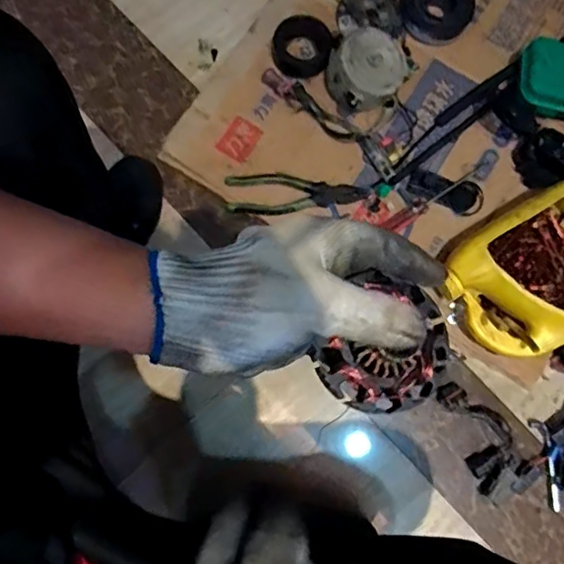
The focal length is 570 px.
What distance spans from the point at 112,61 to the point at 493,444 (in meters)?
0.787

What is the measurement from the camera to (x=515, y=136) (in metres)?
0.865

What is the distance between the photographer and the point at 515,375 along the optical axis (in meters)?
0.802

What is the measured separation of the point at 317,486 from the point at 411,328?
562mm

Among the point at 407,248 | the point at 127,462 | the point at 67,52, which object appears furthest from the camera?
the point at 67,52

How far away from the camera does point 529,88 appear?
83.7 cm

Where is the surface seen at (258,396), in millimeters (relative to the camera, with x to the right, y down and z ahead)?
(-31, 155, 774)

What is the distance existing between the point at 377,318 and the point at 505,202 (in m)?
0.653

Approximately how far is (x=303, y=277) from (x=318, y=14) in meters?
0.760

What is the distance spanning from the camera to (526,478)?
2.552 feet

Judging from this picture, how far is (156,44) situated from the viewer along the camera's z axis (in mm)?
890

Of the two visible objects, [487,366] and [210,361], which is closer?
[210,361]

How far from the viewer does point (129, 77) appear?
2.855ft

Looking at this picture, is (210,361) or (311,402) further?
(311,402)

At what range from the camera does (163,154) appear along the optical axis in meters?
0.821

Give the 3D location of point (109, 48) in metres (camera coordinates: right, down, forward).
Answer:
(-0.262, -0.354, 0.868)

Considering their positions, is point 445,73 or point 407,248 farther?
point 445,73

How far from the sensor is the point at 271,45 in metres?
0.883

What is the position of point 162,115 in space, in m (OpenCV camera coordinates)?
(-0.177, -0.245, 0.844)

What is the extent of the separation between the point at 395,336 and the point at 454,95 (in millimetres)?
724

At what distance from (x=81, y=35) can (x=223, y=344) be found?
0.760 meters

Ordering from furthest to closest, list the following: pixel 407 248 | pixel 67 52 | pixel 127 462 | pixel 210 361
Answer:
pixel 67 52
pixel 127 462
pixel 407 248
pixel 210 361

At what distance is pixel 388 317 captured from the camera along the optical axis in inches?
10.99
